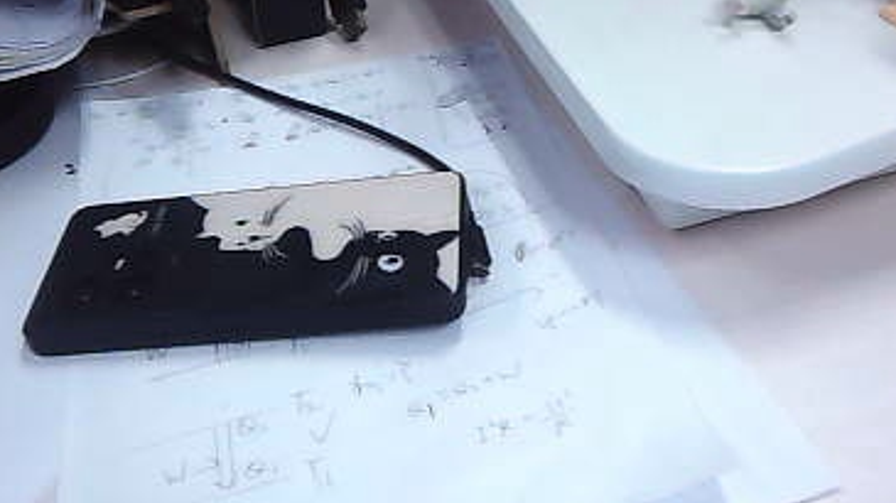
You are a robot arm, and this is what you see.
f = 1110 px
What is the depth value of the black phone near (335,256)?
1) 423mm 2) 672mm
1)
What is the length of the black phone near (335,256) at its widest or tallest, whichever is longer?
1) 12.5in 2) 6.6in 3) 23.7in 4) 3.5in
2)
